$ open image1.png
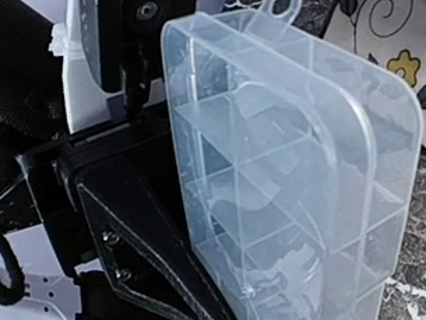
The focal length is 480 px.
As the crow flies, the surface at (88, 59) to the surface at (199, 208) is 6.8 centimetres.
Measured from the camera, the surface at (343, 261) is 8.5 centimetres away.
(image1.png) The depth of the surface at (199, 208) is 13.5 centimetres.
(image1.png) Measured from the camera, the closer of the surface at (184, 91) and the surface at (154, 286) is the surface at (184, 91).
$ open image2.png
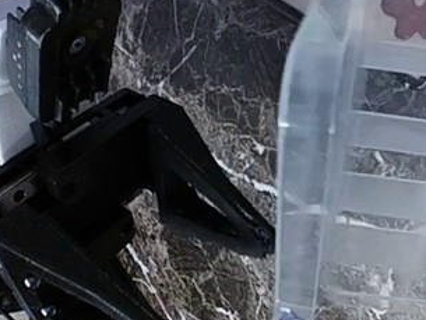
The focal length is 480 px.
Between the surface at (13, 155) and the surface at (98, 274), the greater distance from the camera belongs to the surface at (13, 155).
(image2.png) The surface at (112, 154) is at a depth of 20.6 centimetres.
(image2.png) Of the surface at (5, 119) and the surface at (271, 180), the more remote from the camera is the surface at (271, 180).
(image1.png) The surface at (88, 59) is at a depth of 16.2 centimetres.
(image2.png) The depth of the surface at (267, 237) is 19.5 centimetres.
